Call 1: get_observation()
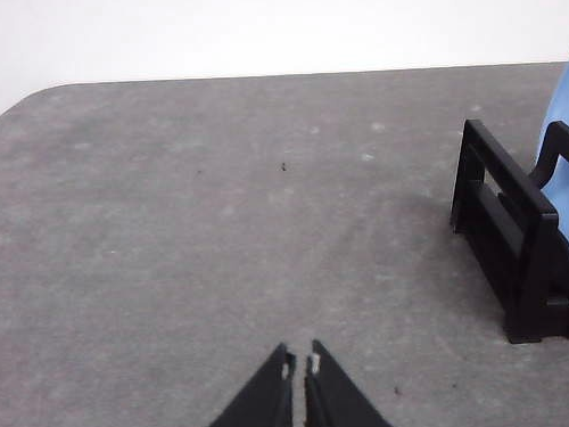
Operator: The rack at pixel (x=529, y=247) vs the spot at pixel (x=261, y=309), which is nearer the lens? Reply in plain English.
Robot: Weighing the rack at pixel (x=529, y=247) against the spot at pixel (x=261, y=309) for camera distance, the nearer is the rack at pixel (x=529, y=247).
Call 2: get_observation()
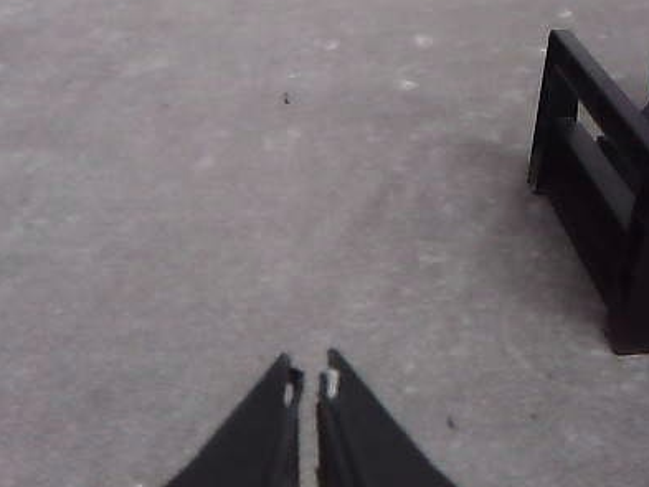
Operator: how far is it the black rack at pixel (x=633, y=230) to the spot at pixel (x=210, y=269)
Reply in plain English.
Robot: The Euclidean distance from the black rack at pixel (x=633, y=230) to the spot at pixel (x=210, y=269) measures 6.7 inches.
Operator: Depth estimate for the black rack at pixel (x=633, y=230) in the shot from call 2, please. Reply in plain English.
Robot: Seen from the camera, the black rack at pixel (x=633, y=230) in the shot from call 2 lies at a depth of 10.2 inches.
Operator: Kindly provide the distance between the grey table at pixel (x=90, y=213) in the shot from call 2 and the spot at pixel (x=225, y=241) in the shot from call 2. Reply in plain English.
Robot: A straight line from the grey table at pixel (x=90, y=213) in the shot from call 2 to the spot at pixel (x=225, y=241) in the shot from call 2 would be 3.0 inches long.
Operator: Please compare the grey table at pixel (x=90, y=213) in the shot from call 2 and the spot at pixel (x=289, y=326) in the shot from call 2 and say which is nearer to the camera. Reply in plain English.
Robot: Of the grey table at pixel (x=90, y=213) in the shot from call 2 and the spot at pixel (x=289, y=326) in the shot from call 2, the camera is closer to the spot at pixel (x=289, y=326) in the shot from call 2.
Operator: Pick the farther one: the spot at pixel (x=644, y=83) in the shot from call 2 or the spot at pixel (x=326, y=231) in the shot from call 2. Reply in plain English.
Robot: Of the spot at pixel (x=644, y=83) in the shot from call 2 and the spot at pixel (x=326, y=231) in the shot from call 2, the one sitting further away is the spot at pixel (x=644, y=83) in the shot from call 2.
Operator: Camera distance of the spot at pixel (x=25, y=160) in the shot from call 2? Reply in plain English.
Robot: From where the picture was taken, the spot at pixel (x=25, y=160) in the shot from call 2 is about 16.3 inches away.
